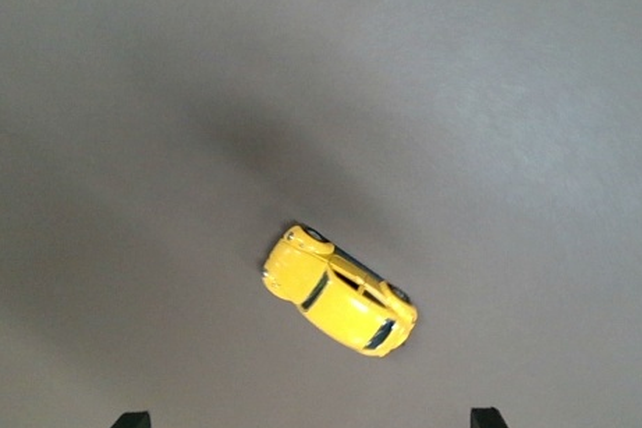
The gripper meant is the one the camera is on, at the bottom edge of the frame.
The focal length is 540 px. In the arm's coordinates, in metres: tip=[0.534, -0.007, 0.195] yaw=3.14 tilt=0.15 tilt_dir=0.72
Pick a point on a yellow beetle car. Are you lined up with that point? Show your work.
Yellow beetle car: pixel (347, 300)
Spot straight below the gripper: (363, 245)
Offset right in the image ≈ -0.008 m
Offset up in the image ≈ -0.025 m
Image right, in the arm's axes = (cos(yaw), sin(yaw)) = (cos(3.14), sin(3.14)) = (-1.000, 0.002)
Image up, in the arm's axes = (-sin(yaw), cos(yaw)) = (-0.002, -1.000)
Move = offset right * image right + offset up * image up = -0.008 * (-1.000, 0.002) + (-0.025) * (-0.002, -1.000) = (0.008, 0.025) m
New position = tip + move = (0.534, -0.007) + (0.008, 0.025) = (0.542, 0.018) m
Length of the move = sqrt(0.008^2 + 0.025^2) = 0.026 m
Lined up (within 0.02 m)? 0.026 >= 0.02, so no
